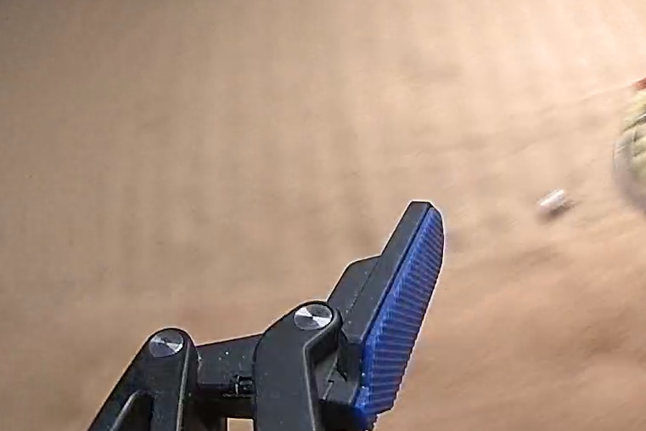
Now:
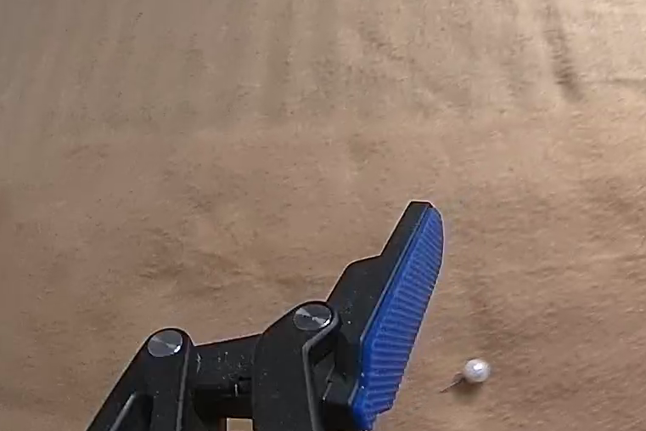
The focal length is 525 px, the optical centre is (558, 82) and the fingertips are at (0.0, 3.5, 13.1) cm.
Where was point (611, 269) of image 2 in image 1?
[407, 430]
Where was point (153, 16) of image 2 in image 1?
[39, 196]
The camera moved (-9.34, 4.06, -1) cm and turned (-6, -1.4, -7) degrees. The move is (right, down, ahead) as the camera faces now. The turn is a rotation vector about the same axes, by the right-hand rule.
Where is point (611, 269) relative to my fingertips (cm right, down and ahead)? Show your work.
Same point in image 1: (407, 430)
Lens distortion: too large to triangulate
Estimated depth: about 19.9 cm
Right of the camera: about 2.1 cm
Down from the camera: about 7.4 cm
From the fingertips = (right, down, depth) - fingertips = (2.1, 7.4, 19.9) - (0.0, 3.5, 13.1) = (2.1, 3.9, 6.8) cm
Is that point where the fingertips would close? no
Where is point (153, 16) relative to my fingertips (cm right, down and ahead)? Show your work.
Same point in image 1: (39, 196)
Lens distortion: too large to triangulate
Estimated depth: about 19.9 cm
Right of the camera: about -19.9 cm
Down from the camera: about -3.2 cm
From the fingertips = (right, down, depth) - fingertips = (-19.9, -3.2, 19.9) - (0.0, 3.5, 13.1) = (-19.9, -6.7, 6.8) cm
Is that point where the fingertips would close? no
